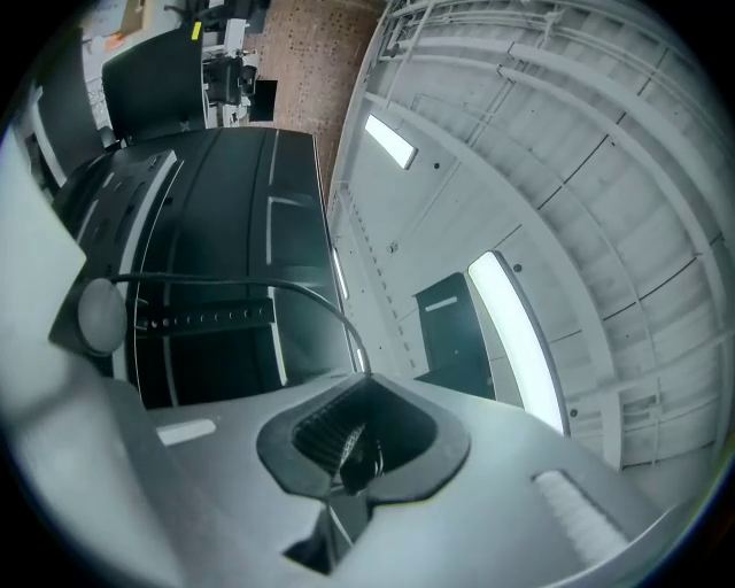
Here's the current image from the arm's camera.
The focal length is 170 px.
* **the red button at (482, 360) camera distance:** not in the image
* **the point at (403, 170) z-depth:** 172.0 centimetres
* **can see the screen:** yes
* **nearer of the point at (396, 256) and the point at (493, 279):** the point at (493, 279)
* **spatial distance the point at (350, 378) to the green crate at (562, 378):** no green crate in view
